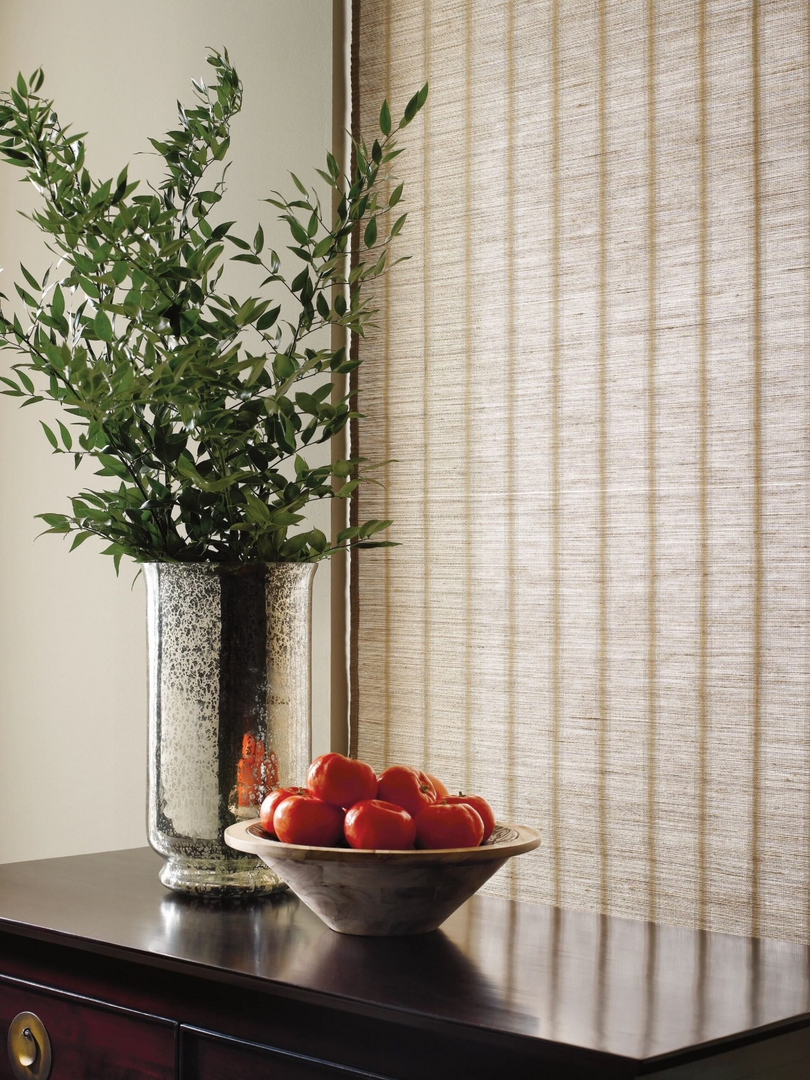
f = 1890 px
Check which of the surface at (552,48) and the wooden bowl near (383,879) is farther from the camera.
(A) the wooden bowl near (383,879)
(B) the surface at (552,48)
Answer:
(B) the surface at (552,48)
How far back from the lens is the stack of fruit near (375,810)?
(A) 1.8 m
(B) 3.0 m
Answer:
(A) 1.8 m
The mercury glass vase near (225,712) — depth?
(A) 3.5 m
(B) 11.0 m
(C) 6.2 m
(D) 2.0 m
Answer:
(D) 2.0 m
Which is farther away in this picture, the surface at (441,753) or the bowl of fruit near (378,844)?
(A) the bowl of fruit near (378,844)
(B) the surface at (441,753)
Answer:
(B) the surface at (441,753)
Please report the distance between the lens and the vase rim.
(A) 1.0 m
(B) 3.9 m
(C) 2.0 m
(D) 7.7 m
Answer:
(C) 2.0 m
